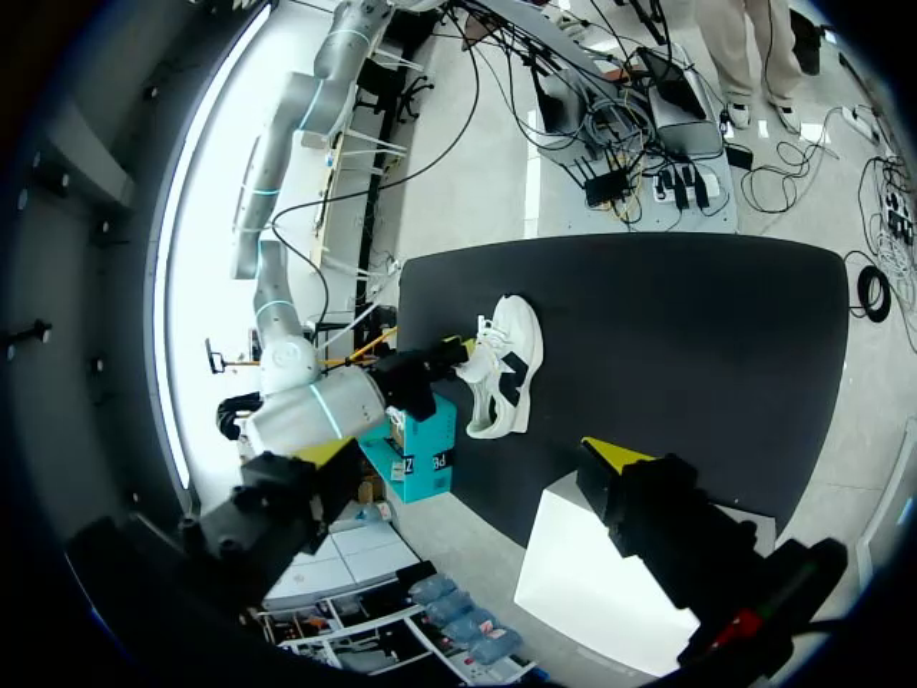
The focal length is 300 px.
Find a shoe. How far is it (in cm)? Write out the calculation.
Location: (505, 361)
Opposite edges: (482, 438), (515, 295)
Size in the image = sqrt((515 - 482)**2 + (438 - 295)**2) = 147 px
Actual size ~ 28.3 cm
Depth = focal length * actual size / size in the image = 300 * 28.3 / 147 = 57.8 cm
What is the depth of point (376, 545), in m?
2.676
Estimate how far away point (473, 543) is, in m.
1.943
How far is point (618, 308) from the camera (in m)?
0.449
